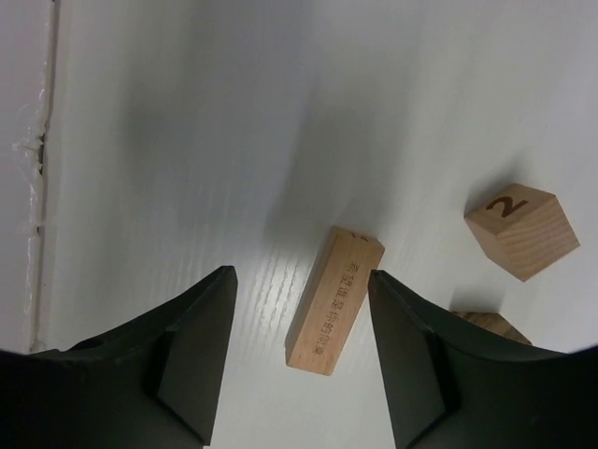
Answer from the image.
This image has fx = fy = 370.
Query: Along the gripper's pointing direction, how far is the fingertip plane from the light wood bar seen at <335, 299>, in cm?
Result: 1 cm
Query: Within 1.4 cm, is the end effector aimed at the light wood bar seen at <335, 299>? Yes or no?
Result: no
